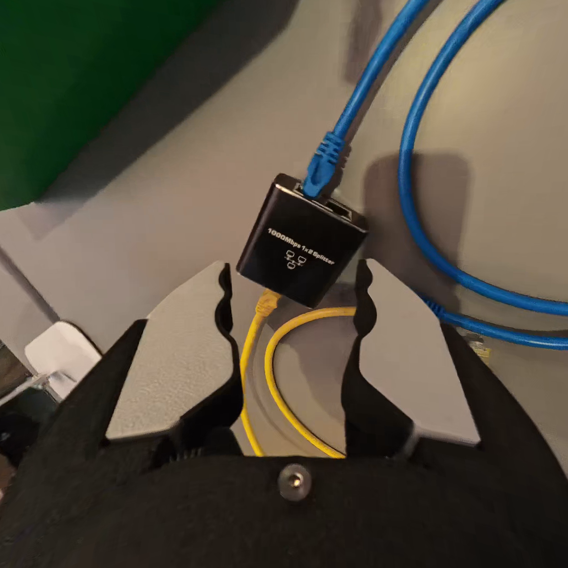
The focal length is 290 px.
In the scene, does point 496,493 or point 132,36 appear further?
point 132,36

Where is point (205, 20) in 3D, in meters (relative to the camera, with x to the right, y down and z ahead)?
(-0.038, -0.130, 0.143)

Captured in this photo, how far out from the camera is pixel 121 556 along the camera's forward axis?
4.3cm

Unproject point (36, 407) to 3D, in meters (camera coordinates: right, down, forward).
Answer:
(-2.096, 1.056, 2.577)

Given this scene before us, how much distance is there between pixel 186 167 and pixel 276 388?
17.5 centimetres

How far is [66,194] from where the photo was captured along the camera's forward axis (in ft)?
0.782

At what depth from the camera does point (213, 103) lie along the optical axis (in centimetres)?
16.0

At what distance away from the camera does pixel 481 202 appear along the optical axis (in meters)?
0.128

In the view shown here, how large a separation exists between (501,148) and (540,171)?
0.74 inches

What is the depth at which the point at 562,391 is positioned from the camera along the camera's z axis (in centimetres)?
14.9

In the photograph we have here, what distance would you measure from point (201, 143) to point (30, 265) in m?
0.256

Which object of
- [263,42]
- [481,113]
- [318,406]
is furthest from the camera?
[318,406]

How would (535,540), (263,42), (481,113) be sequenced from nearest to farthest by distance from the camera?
(535,540)
(481,113)
(263,42)

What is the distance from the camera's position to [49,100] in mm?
138

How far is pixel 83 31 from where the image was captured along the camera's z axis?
0.110 m

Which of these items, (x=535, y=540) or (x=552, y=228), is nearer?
(x=535, y=540)

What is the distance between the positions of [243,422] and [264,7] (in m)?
0.284

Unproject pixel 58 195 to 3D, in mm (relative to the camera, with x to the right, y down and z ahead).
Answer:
(-182, -72, 243)

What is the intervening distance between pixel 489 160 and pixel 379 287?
8.0 centimetres

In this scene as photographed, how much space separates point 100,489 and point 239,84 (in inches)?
6.72

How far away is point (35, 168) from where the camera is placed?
0.649 ft

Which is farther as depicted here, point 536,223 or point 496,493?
point 536,223

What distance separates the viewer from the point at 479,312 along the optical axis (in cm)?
15.0
